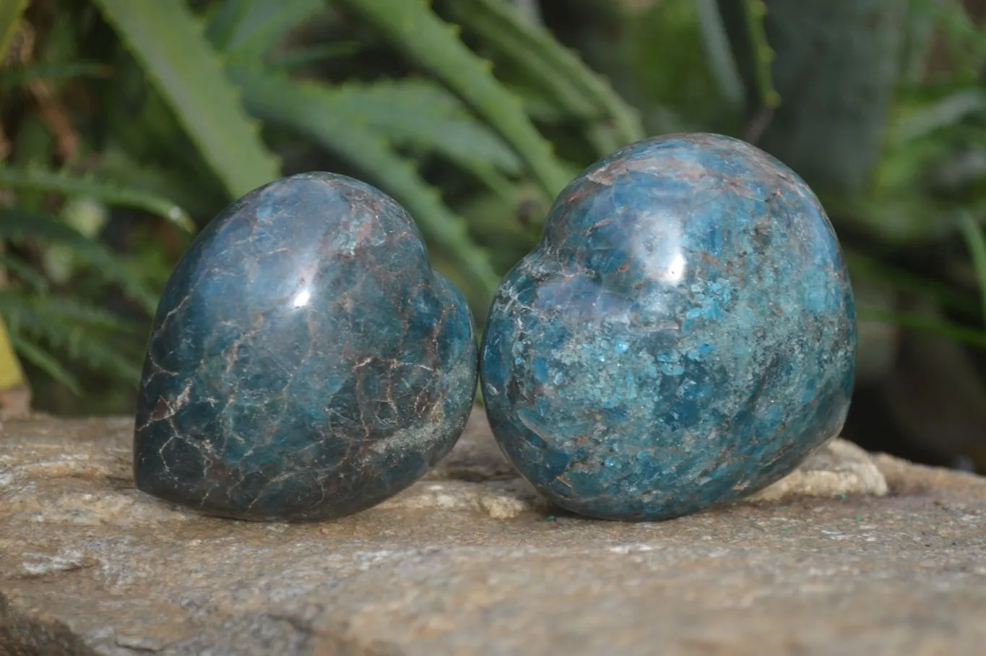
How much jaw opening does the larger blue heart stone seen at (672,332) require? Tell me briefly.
Best guess: 70 mm.
